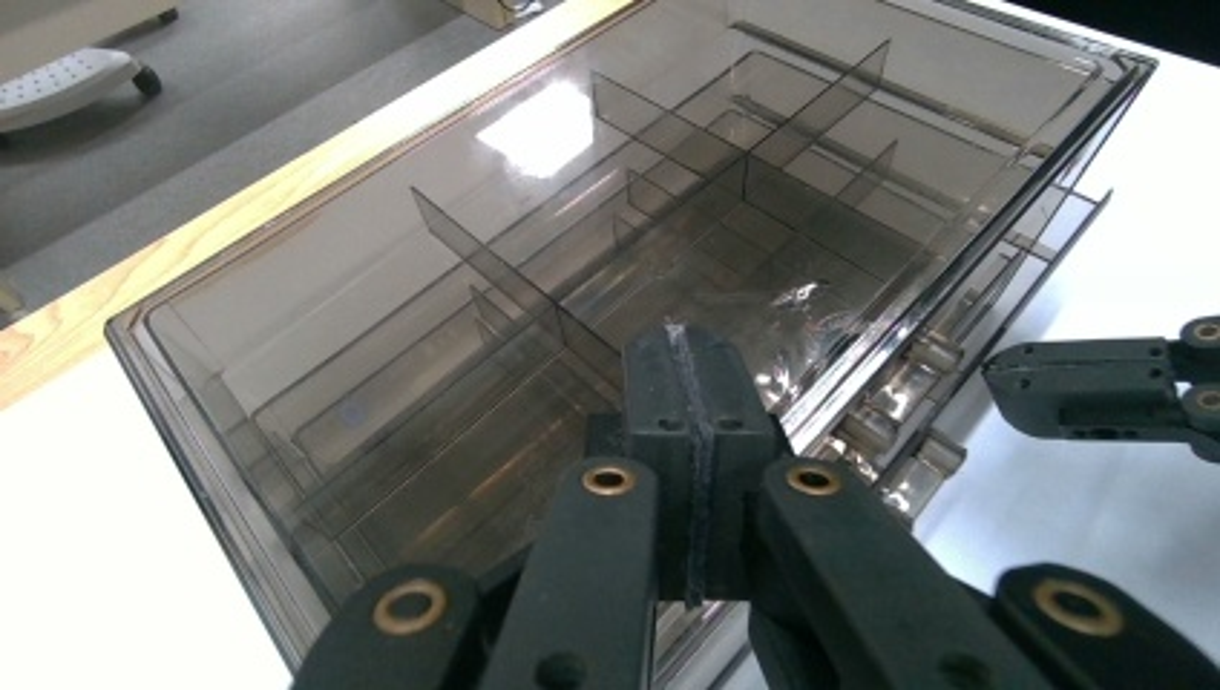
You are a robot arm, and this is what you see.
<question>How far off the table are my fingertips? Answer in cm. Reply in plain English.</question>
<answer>To bring its tips level with the table, the hand must descend 10.8 centimetres.</answer>
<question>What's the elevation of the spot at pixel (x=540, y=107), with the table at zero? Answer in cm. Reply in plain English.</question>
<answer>Measured up from the table, the spot at pixel (x=540, y=107) is at 8.5 centimetres.</answer>
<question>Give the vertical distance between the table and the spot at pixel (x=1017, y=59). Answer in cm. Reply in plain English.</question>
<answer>Relative to the table, the height of the spot at pixel (x=1017, y=59) is 9.6 centimetres.</answer>
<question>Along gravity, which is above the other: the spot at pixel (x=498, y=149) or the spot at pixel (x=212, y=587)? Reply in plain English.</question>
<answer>The one that's higher is the spot at pixel (x=498, y=149).</answer>
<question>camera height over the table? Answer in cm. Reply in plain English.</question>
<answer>The lens's height over the table is 20.8 centimetres.</answer>
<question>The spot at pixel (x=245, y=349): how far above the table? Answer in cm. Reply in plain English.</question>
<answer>Relative to the table, the height of the spot at pixel (x=245, y=349) is 7.2 centimetres.</answer>
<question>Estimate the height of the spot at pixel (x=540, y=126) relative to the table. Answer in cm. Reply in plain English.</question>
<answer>Measured up from the table, the spot at pixel (x=540, y=126) is at 7.9 centimetres.</answer>
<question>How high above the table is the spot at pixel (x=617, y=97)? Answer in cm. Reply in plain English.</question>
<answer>Relative to the table, the height of the spot at pixel (x=617, y=97) is 8.0 centimetres.</answer>
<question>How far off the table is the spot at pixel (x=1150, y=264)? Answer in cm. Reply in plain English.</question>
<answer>Relative to the table, the height of the spot at pixel (x=1150, y=264) is 0.0 centimetres.</answer>
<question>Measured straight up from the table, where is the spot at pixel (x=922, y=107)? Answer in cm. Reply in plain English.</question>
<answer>Relative to the table, the height of the spot at pixel (x=922, y=107) is 7.2 centimetres.</answer>
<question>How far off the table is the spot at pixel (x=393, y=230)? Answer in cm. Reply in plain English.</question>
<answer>Relative to the table, the height of the spot at pixel (x=393, y=230) is 7.7 centimetres.</answer>
